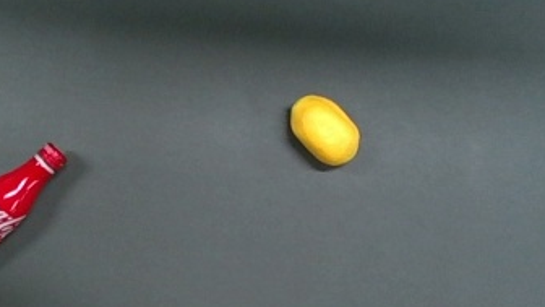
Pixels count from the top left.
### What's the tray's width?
tray not visible

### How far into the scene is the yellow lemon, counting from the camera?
652 millimeters

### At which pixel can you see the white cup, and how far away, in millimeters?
not in the image

